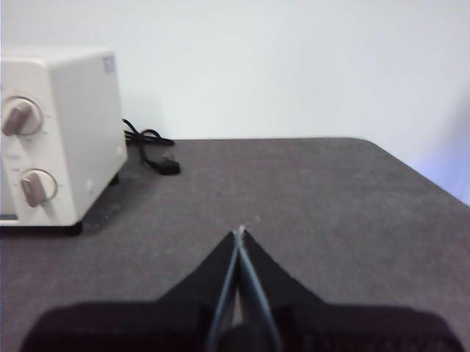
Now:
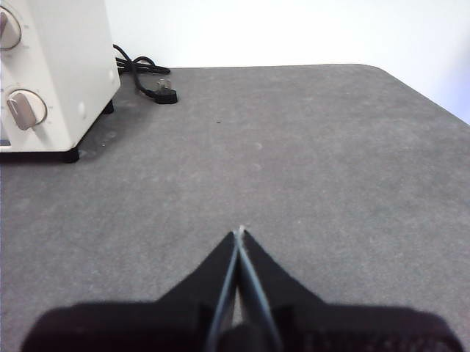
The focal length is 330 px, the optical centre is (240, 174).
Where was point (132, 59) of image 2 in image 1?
[139, 132]
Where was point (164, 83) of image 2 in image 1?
[168, 155]
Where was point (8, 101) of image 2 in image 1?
[22, 180]
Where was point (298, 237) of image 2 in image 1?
hidden
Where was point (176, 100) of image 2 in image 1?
[179, 172]
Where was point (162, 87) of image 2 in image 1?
[166, 159]
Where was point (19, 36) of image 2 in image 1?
[40, 123]
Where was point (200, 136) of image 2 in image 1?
[200, 208]
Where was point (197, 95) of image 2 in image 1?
[198, 167]
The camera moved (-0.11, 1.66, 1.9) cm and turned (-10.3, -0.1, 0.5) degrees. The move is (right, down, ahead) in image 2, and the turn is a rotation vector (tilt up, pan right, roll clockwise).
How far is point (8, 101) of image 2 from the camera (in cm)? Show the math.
Same point in image 1: (22, 180)
Lens distortion: small
Corrected for the turn = (22, 180) rotated by (10.3, 0.1, -0.5) degrees = (20, 122)
Parallax in y = 122 - 101 = 21 px
Pixels from centre = 122 - 174 = -52 px
Depth = (focal length × move down - pixels from centre × move ahead) / parallax = (330 × 1.66 - (-52) × 1.9) / 21 = (547.8 - (-98.8)) / 21 = 646.6 / 21 = 30.8 cm
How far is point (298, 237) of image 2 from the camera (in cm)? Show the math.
Same point in image 1: hidden, so can't triangulate
Depth by eye ≈ 30.1 cm
